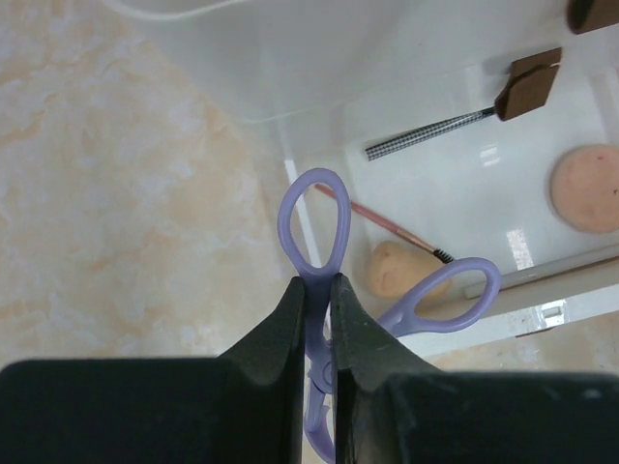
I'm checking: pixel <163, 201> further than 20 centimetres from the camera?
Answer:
Yes
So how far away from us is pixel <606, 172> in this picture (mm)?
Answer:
270
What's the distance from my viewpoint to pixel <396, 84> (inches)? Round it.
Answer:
6
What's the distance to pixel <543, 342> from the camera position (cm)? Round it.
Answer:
29
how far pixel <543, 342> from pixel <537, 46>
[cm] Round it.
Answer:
22
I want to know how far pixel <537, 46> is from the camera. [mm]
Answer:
157
